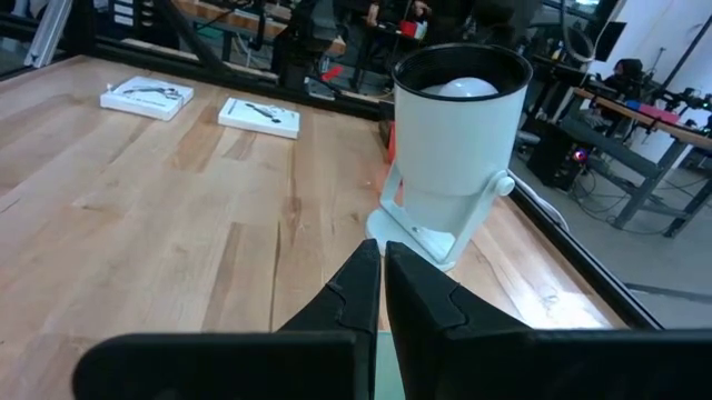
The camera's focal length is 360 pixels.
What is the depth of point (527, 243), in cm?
46.6
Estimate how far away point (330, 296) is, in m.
0.070
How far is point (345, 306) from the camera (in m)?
0.066
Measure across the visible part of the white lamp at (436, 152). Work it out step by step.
Physical size ≈ 9.6 cm
Edge pixels: (397, 145), (508, 165)
Size in pixels = √((508 - 397)² + (165 - 145)²) = 113 px
